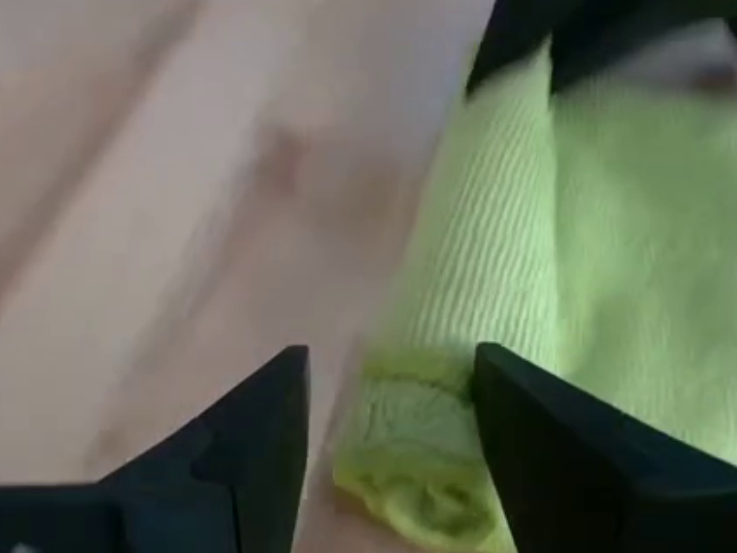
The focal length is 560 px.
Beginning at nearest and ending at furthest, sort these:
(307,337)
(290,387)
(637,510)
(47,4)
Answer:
(637,510)
(290,387)
(307,337)
(47,4)

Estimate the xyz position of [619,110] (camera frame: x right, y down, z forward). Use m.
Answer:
(0.086, -0.057, 0.197)

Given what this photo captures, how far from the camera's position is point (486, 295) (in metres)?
0.117

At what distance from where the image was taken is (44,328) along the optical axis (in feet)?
0.453

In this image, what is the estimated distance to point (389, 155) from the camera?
18.2 centimetres

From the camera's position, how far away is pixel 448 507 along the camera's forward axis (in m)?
0.109

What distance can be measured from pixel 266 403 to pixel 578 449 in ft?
0.134

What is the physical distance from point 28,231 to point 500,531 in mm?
141

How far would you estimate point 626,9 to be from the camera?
16.4cm

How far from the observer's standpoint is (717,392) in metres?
0.150

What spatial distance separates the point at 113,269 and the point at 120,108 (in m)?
0.061

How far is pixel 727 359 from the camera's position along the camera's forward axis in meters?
0.155

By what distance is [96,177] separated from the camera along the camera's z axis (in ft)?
0.535

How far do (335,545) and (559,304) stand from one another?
86 millimetres

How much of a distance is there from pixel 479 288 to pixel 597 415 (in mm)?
45

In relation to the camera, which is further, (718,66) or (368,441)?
(718,66)

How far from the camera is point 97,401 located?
131 millimetres

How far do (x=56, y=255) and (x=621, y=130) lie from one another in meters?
0.181

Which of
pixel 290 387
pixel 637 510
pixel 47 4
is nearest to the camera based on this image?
pixel 637 510

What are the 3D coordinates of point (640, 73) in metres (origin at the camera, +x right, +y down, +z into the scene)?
(0.096, -0.071, 0.202)

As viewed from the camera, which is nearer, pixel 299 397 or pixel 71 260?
pixel 299 397

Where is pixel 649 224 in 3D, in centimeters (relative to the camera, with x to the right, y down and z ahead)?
(8.6, -1.6, 17.6)

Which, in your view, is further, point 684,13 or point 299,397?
point 684,13
